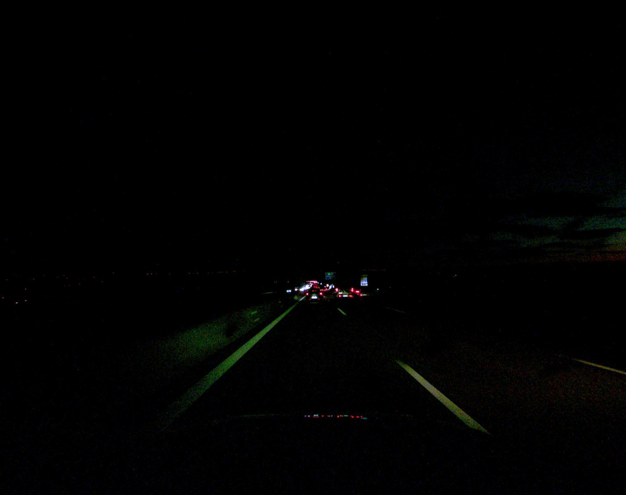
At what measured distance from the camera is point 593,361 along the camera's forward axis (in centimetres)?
614

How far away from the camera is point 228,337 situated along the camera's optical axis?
908 centimetres

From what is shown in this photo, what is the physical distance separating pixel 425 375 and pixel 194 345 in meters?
4.68

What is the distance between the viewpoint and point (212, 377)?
17.9ft

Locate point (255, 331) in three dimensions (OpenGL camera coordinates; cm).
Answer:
(-204, -296, -1137)

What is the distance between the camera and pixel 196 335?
7131 mm

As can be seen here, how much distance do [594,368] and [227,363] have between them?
674cm

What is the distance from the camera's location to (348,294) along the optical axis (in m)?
37.2

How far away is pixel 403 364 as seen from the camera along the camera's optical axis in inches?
243

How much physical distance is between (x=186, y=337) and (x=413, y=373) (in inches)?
173

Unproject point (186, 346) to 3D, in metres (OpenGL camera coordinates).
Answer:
(-2.55, -1.99, -6.45)

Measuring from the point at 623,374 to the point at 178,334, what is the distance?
25.5 ft

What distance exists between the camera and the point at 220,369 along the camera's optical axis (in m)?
6.00

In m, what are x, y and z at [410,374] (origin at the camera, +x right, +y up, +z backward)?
(1.73, -2.22, -5.62)

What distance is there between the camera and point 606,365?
5761mm

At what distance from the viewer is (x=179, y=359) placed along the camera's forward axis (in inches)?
232

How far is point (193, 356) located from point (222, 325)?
8.90 feet

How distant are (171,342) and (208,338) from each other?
1.94 m
